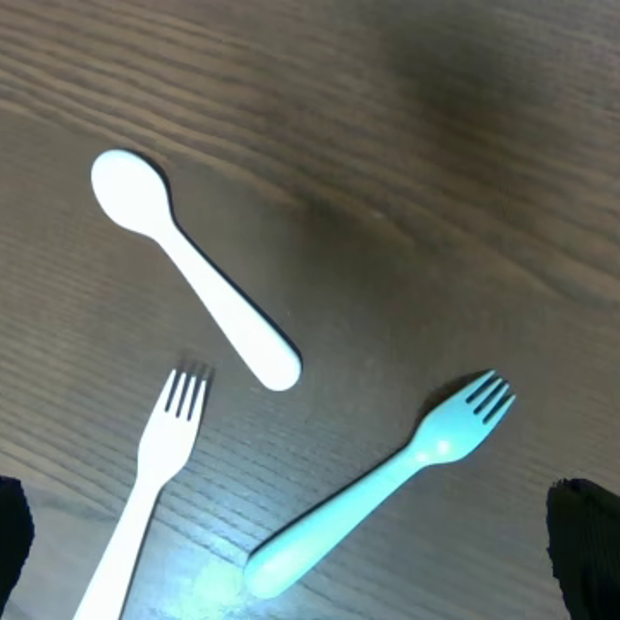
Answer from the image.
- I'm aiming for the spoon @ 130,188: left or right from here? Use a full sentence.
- Horizontally, the spoon @ 130,188 is offset from the gripper to the left.
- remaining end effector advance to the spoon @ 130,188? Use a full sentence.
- Projected onto the approach axis, the distance from the fingertips to the spoon @ 130,188 comes to 8.8 in.
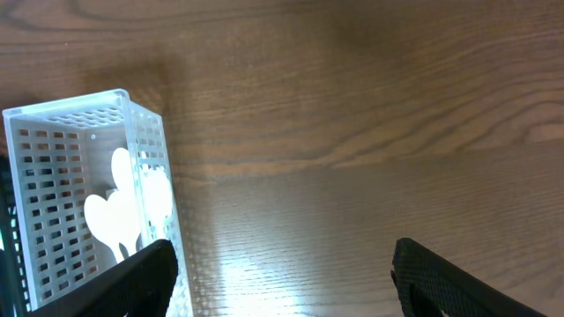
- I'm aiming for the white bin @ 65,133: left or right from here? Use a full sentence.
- Horizontally, the white bin is offset from the gripper to the left.
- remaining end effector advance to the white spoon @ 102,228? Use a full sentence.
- Projected onto the approach axis, the distance from the fingertips to the white spoon @ 102,228 comes to 7.8 in.
